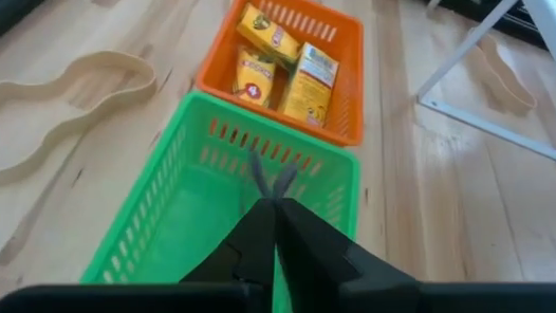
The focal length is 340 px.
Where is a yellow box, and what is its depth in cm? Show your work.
Position in the image: (303, 106)
Edges: (291, 77), (331, 92)
Apparent span = √((331 − 291)² + (92 − 77)²) = 43 px
True span ≈ 3.7 cm
Distance from the camera = focal length × true span ÷ apparent span = 340 × 3.7 ÷ 43 = 29.3 cm
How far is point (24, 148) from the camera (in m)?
0.215
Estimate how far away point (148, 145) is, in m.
0.242
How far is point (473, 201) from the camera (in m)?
0.301
